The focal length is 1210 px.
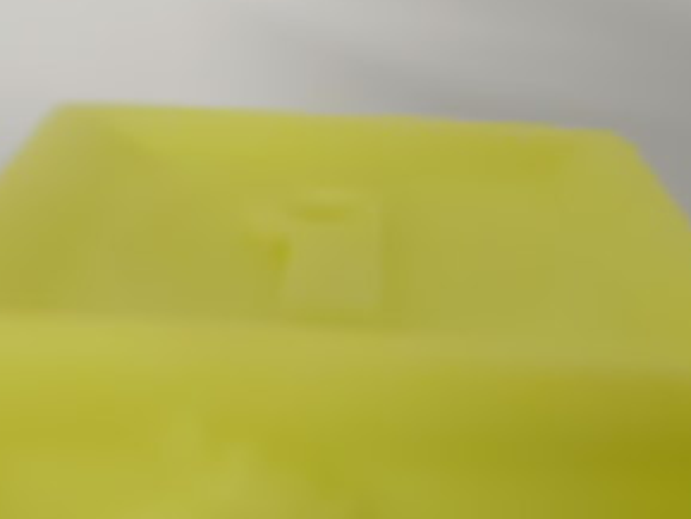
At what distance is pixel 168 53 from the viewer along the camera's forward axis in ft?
0.621

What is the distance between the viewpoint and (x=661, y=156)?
0.197 meters

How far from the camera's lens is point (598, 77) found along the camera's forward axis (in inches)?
7.57

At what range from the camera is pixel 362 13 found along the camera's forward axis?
0.188 metres

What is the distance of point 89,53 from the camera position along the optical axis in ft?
0.620

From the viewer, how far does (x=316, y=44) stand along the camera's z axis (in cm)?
18.9

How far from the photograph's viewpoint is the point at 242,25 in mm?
188
